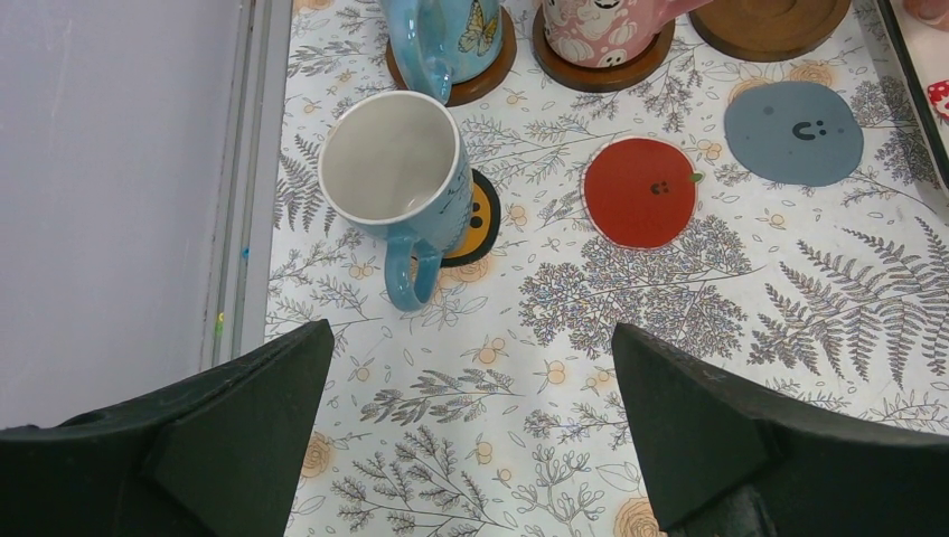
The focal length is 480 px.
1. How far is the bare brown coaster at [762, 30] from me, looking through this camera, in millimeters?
About 354 millimeters
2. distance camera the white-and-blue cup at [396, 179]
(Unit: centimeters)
About 32.8 centimeters
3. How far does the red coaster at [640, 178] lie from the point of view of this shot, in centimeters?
About 34.5 centimeters
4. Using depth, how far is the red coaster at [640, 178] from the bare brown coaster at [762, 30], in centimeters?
About 14.7 centimeters
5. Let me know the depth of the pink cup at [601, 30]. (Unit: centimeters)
About 32.5 centimeters
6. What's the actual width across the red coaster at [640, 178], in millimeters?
About 78 millimeters
